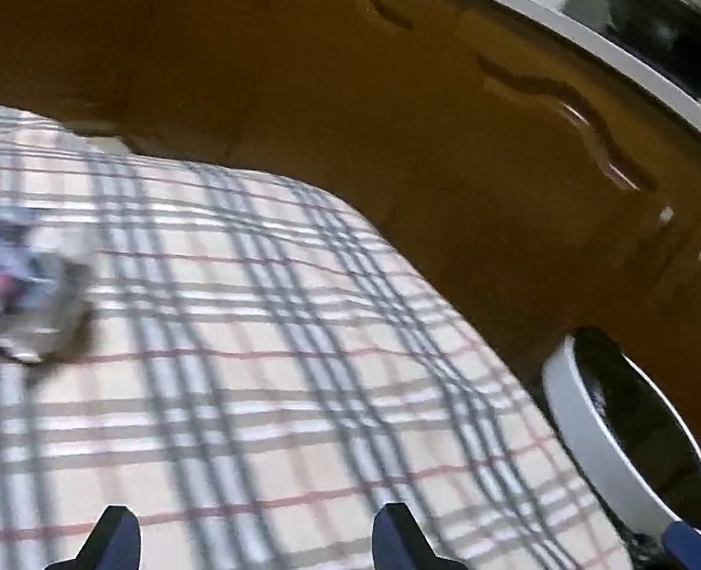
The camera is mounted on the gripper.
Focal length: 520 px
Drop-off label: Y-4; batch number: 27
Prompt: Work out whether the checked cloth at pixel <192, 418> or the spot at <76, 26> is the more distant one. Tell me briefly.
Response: The spot at <76, 26> is further.

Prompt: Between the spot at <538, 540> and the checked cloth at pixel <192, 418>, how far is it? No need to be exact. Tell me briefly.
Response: 0.18 m or so.

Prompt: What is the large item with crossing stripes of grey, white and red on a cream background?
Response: It is a plaid cloth.

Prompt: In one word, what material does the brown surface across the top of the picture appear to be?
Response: Wood

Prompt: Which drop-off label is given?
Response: The drop-off label is Y-4.

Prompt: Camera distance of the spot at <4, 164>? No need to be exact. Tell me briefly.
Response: Depth: 0.27 m.

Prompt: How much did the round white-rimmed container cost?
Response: The photo can't show what the container cost, so I can't tell.

